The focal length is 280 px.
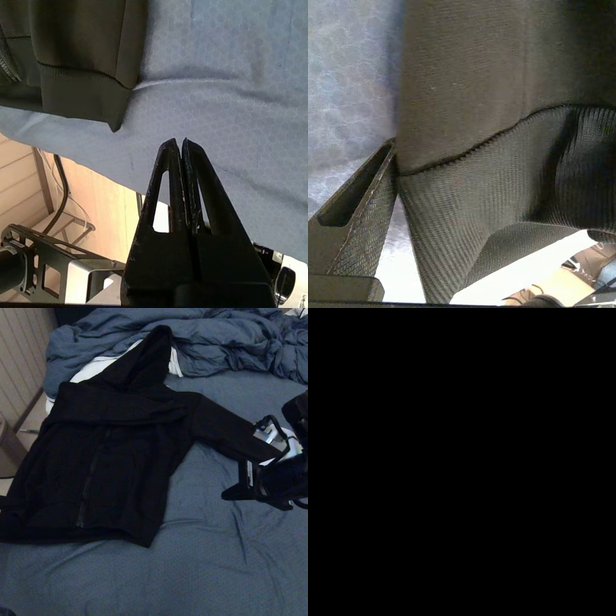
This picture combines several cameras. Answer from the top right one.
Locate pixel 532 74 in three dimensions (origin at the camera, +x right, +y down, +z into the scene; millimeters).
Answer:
(24, -27, 94)

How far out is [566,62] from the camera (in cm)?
9.3

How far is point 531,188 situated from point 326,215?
0.073 m

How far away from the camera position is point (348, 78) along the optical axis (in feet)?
0.402

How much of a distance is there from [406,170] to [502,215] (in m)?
0.043

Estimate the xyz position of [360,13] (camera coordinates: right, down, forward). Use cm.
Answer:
(-4.0, -5.5, 11.5)

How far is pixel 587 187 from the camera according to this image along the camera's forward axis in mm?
105

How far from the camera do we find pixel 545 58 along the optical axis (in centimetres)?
9.3

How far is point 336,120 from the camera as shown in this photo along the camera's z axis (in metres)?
0.127

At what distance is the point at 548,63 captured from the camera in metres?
0.093

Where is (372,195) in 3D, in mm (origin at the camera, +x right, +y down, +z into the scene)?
(-23, 11, 74)

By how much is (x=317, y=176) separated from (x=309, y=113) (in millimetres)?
28

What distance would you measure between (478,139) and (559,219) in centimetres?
4.8

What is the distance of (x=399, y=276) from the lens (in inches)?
5.69

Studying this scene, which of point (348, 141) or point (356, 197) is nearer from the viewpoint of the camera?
point (356, 197)

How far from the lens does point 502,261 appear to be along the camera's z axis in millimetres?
156

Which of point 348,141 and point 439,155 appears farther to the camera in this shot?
point 348,141

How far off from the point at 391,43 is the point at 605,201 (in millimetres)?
103

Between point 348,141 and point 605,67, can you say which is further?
point 348,141

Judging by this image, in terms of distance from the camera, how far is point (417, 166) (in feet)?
0.289
